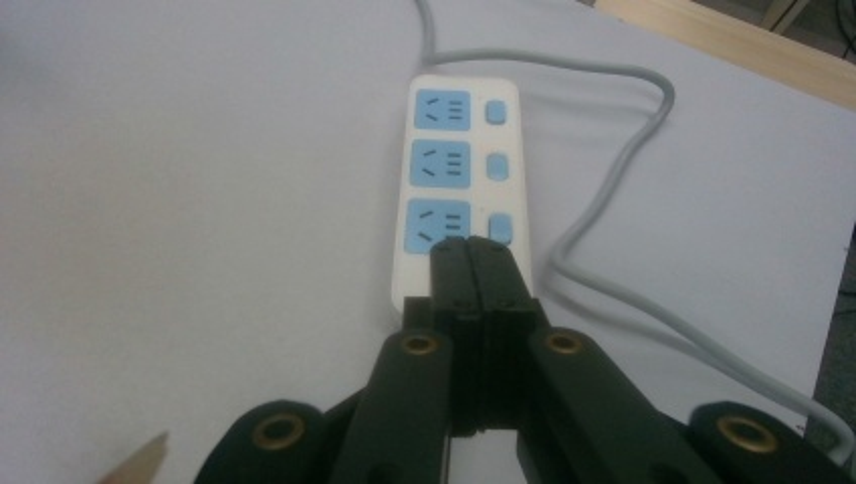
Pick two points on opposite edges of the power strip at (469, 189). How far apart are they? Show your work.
Physical span ≈ 6.9 cm
Opposite edges: (400, 194), (523, 186)
Span in the image = √((523 − 400)² + (194 − 186)²) = 123 px
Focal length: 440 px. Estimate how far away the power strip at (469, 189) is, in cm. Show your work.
Distance from the camera = focal length × physical span ÷ span in the image = 440 × 6.9 ÷ 123 = 24.7 cm
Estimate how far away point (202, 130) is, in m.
0.296
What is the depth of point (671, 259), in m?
0.262
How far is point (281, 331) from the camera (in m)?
0.235
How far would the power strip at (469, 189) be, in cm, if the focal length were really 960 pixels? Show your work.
Distance from the camera = focal length × physical span ÷ span in the image = 960 × 6.9 ÷ 123 = 53.9 cm
